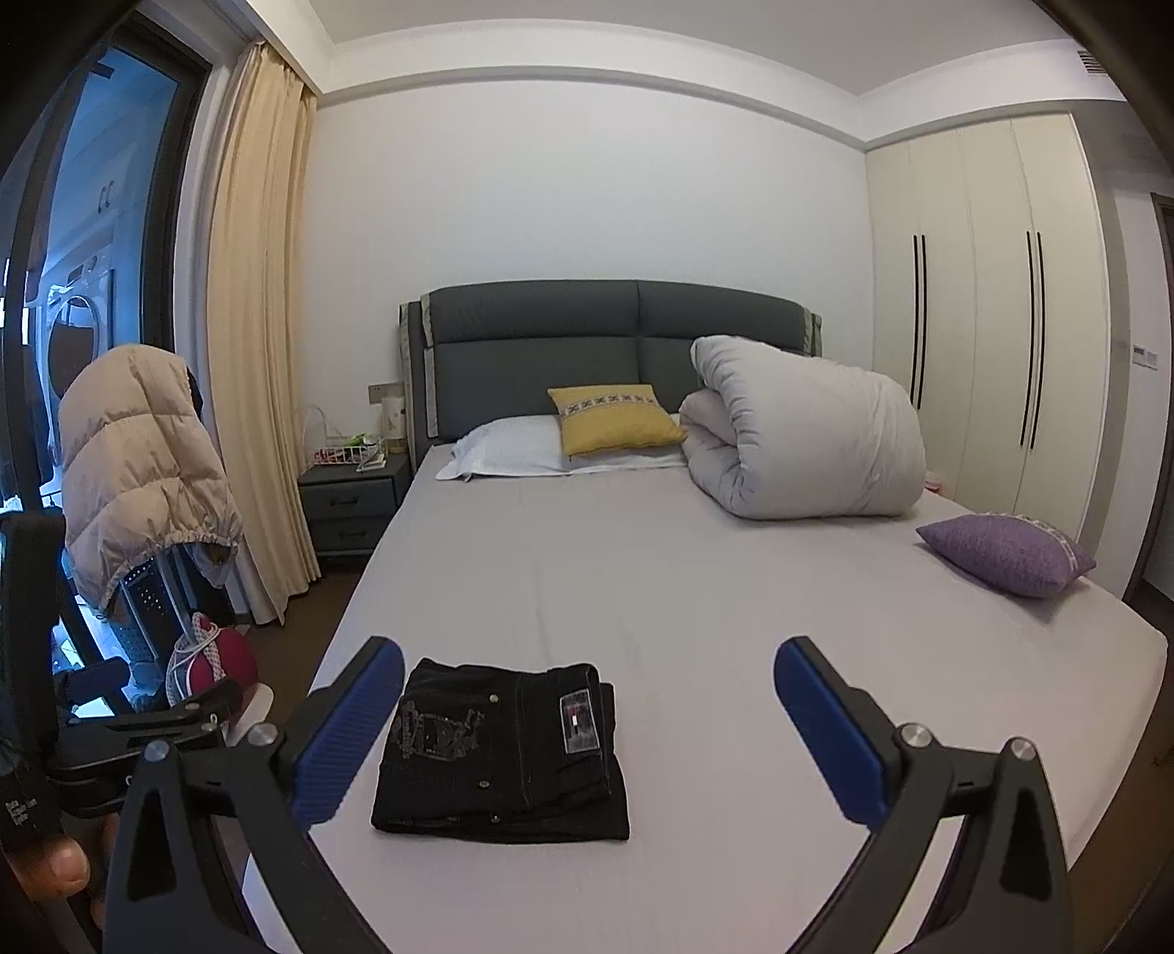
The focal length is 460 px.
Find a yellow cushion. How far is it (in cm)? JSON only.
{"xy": [612, 418], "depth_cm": 142.4}
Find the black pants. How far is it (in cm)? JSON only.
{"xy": [502, 741], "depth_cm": 40.4}
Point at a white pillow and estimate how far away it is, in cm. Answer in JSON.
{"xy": [505, 448], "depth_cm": 144.2}
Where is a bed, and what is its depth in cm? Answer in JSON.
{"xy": [705, 588], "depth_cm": 75.7}
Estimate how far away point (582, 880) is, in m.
0.288
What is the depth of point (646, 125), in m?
1.511
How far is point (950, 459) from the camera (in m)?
1.677
